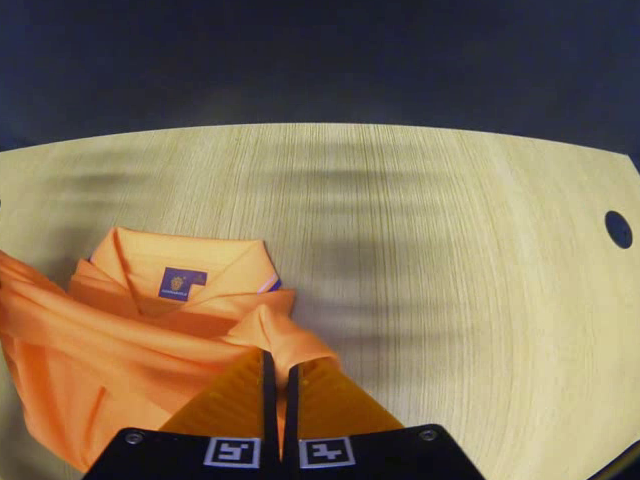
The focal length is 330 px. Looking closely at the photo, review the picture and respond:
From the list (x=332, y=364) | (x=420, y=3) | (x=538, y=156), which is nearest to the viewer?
(x=332, y=364)

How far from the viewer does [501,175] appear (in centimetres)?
29.0

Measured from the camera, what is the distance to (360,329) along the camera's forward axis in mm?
222

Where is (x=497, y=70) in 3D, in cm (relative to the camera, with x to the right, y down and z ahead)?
(17.1, -16.7, 22.2)

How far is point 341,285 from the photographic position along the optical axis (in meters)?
0.241

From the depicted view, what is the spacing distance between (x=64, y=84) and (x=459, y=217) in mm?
437

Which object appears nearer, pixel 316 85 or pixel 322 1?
pixel 322 1

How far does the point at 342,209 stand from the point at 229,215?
100 mm

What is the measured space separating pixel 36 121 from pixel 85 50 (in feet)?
0.617

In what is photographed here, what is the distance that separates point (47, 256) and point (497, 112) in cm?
51.5

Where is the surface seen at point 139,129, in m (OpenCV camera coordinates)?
(-0.218, -0.153, 0.327)

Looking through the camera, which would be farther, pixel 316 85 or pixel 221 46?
pixel 316 85

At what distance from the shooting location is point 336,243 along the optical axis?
0.259 meters

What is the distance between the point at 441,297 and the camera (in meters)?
0.232

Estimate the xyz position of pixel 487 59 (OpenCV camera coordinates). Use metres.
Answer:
(0.156, -0.172, 0.211)

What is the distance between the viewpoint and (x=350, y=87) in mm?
268

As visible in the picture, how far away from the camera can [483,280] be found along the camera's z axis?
23.6cm

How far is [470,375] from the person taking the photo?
0.199m

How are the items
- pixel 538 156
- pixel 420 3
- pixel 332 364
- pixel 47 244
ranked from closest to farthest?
pixel 332 364, pixel 420 3, pixel 47 244, pixel 538 156

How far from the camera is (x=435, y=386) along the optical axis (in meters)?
0.197

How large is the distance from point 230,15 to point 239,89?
0.309 ft

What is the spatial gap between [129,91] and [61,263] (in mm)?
220

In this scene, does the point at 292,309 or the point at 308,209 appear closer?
the point at 292,309
